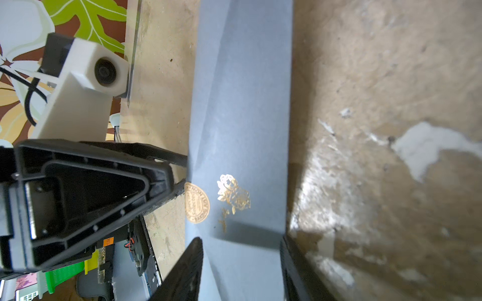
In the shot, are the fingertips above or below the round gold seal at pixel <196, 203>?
The fingertips appear below the round gold seal at pixel <196, 203> in the shot.
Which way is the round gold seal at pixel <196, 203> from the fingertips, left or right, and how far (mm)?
It's 30 mm to the left.
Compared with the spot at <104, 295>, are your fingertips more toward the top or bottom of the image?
The fingertips are closer to the top edge than the spot at <104, 295>.
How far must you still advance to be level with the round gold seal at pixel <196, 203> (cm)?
2.4 cm ahead.
